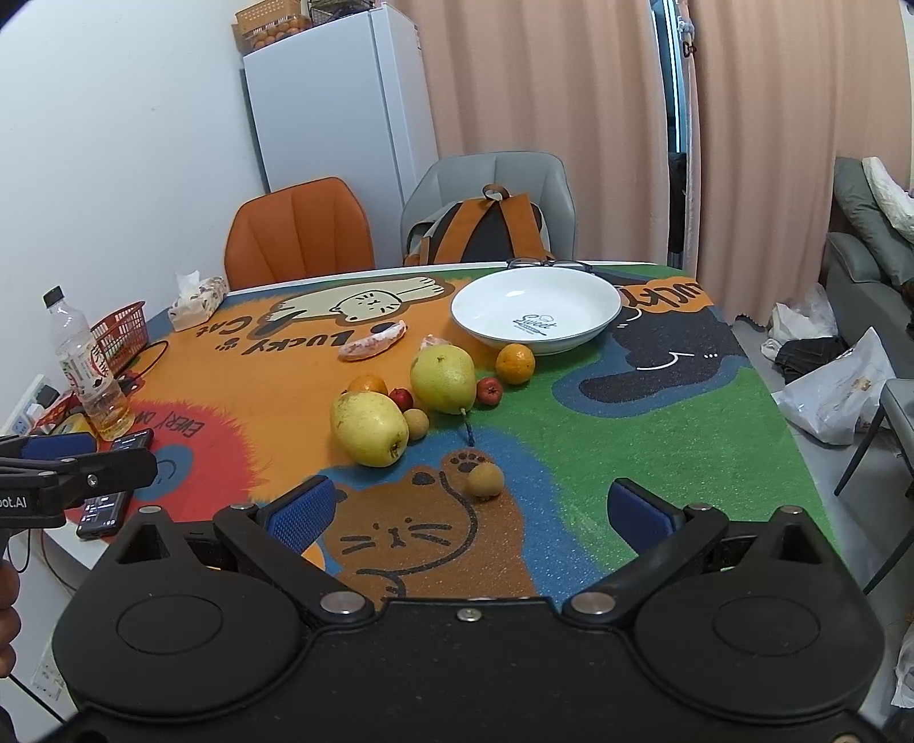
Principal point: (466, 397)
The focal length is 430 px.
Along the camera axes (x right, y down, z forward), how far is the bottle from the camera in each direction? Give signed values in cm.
-48.9, 2.9, 41.1

